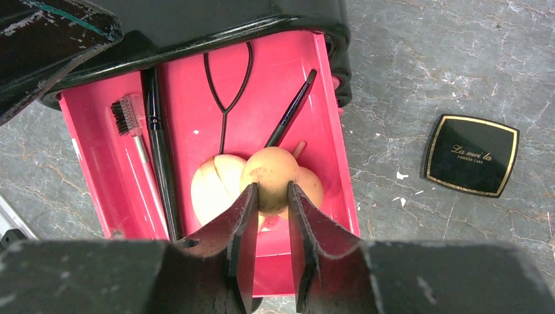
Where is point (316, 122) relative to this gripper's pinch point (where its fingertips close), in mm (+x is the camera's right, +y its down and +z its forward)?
(27, -39, 29)

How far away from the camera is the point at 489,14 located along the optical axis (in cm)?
26.4

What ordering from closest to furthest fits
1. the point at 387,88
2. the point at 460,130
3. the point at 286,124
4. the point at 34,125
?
the point at 286,124 < the point at 460,130 < the point at 387,88 < the point at 34,125

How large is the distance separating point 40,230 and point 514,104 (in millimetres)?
586

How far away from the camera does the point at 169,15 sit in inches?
5.45

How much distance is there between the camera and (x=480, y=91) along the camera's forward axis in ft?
0.861

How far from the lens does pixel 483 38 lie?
0.264 m

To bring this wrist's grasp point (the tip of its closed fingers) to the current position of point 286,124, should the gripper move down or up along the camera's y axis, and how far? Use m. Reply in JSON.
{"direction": "up", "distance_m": 0.038}

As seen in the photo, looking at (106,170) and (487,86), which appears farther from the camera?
(487,86)

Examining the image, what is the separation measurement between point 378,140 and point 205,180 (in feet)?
0.591

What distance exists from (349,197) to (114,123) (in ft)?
0.565

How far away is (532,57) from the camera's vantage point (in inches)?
9.97

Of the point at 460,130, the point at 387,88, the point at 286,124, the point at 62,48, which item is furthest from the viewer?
the point at 387,88

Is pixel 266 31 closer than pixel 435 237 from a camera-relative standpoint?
Yes

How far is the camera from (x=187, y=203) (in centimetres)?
20.9

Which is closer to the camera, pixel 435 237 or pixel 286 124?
pixel 286 124

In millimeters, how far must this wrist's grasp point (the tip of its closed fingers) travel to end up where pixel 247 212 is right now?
48

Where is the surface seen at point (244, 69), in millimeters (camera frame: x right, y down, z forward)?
(-20, -56, 180)

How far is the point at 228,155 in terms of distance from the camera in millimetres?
188

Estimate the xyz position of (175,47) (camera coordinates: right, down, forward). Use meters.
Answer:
(-0.050, -0.055, 0.139)

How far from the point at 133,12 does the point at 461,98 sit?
27.7 cm

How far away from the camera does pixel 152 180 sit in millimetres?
208

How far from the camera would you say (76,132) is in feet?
0.605

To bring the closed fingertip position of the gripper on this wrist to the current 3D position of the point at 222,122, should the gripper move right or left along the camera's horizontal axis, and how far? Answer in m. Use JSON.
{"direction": "left", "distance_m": 0.034}

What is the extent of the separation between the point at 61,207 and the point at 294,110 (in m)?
0.384

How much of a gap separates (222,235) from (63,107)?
0.167 metres

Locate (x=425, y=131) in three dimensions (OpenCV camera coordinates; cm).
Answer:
(14.4, -2.5, 27.3)
